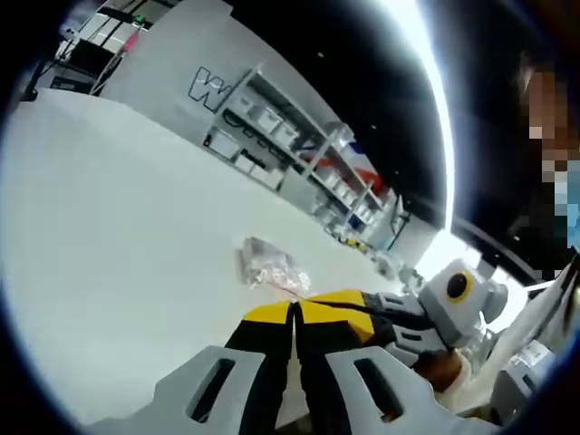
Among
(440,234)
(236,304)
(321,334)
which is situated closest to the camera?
(321,334)

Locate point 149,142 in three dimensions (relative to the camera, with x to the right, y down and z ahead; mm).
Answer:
(-360, -188, 354)

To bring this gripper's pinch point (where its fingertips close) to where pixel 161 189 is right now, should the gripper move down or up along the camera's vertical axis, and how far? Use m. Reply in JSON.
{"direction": "up", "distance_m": 0.088}

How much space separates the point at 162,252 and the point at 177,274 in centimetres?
2.4

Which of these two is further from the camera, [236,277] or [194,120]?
[194,120]

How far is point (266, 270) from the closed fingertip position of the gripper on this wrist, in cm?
7.3

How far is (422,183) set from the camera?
12.858 ft

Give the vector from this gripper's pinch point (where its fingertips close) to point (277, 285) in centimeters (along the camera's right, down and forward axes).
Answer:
(-1.5, 2.4, 7.7)

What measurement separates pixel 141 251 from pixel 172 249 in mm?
32

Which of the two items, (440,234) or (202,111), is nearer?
(202,111)

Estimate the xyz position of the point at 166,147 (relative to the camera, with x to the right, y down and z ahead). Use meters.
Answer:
(-0.368, -0.204, 0.439)

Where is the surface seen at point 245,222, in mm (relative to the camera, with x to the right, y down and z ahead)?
(-88, 9, 343)

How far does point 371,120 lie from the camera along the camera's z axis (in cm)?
337.4

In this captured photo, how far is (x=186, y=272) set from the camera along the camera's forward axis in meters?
0.127

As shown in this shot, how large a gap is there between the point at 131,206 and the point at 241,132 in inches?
110.06

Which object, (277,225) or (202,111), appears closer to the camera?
(277,225)

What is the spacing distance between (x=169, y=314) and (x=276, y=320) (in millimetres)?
64

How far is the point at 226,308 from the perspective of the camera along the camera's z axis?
0.124m

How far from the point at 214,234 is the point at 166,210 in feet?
0.216

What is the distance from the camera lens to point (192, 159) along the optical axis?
1.797 feet

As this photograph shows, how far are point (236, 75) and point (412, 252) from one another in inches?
239.56

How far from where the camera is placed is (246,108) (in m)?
2.394

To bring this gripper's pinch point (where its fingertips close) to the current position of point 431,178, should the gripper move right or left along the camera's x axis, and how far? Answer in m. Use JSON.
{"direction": "right", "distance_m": 3.219}

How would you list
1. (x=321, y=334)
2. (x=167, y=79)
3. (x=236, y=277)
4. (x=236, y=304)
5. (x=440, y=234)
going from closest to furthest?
(x=321, y=334)
(x=236, y=304)
(x=236, y=277)
(x=167, y=79)
(x=440, y=234)

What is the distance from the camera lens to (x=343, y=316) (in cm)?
8.7

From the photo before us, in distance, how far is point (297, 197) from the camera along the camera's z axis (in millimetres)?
1978

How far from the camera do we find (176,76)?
1.674m
